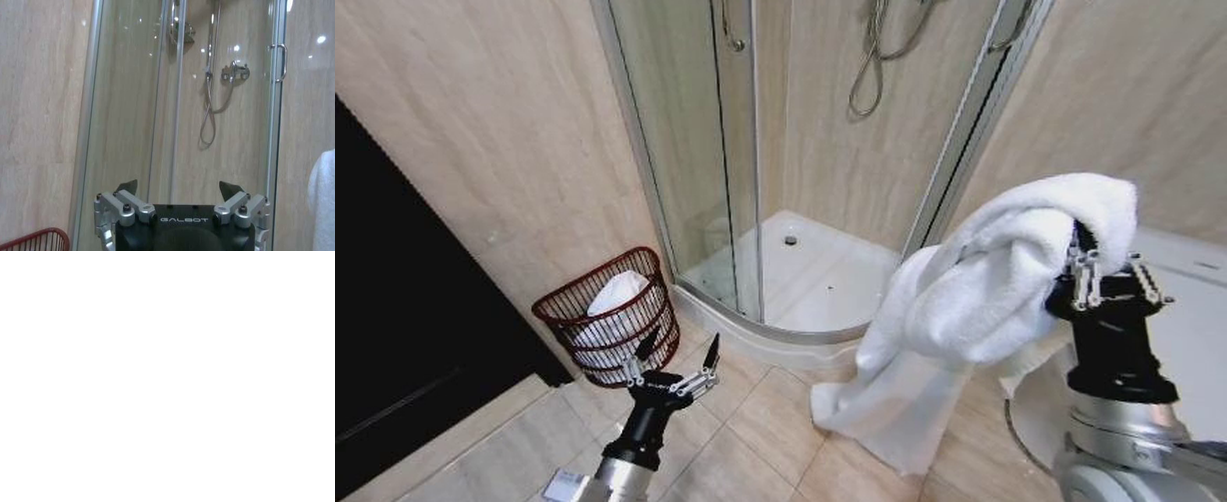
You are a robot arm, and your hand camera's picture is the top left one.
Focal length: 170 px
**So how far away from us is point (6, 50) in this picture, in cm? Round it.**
About 55 cm

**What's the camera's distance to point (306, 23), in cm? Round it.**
About 114 cm

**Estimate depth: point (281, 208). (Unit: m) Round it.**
About 1.07 m

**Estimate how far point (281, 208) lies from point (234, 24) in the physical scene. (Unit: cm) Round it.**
About 104 cm

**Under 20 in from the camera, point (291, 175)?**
No

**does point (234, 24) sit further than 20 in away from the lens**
Yes

